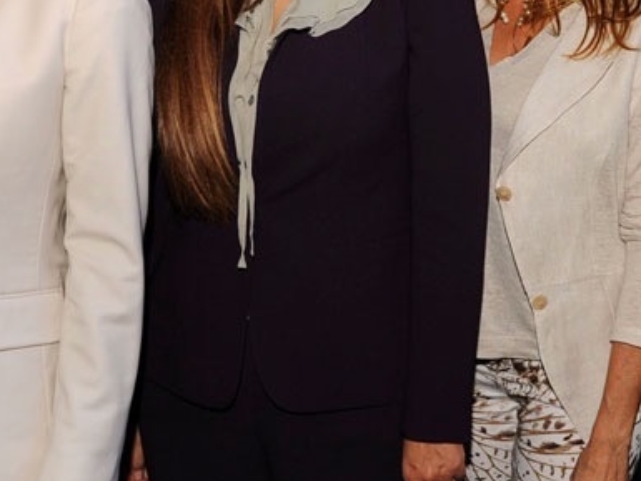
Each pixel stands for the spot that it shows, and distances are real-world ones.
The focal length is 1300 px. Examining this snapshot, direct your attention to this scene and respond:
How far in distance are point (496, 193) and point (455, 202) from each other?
22cm

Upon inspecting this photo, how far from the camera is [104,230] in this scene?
5.00 feet

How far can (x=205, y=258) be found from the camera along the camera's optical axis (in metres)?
1.73

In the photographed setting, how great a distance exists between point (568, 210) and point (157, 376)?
620 mm

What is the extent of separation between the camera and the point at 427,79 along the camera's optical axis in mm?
1682

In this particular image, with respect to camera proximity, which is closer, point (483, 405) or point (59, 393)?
point (59, 393)

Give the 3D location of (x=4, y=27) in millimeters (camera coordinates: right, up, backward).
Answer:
(-350, 240, -1509)

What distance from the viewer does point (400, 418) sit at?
1747 mm

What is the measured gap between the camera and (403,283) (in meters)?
1.73

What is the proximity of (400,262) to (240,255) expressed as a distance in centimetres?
21

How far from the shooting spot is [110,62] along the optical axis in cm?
150

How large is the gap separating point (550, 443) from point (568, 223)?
1.07 ft

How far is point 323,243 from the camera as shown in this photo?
169cm

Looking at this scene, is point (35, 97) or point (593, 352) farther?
point (593, 352)

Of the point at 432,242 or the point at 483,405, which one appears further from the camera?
the point at 483,405

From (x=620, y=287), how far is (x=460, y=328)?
12.0 inches

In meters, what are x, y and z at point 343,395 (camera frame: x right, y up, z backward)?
(0.03, -0.20, -1.70)

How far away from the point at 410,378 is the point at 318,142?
0.34 m

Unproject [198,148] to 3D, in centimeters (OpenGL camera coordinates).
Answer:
(-15, 12, -169)

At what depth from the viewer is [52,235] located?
61.7 inches

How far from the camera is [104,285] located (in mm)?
1533
